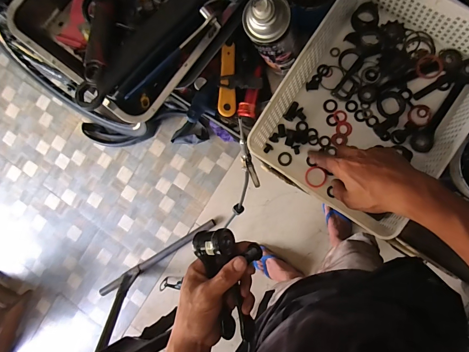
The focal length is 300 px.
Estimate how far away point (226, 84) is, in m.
0.498
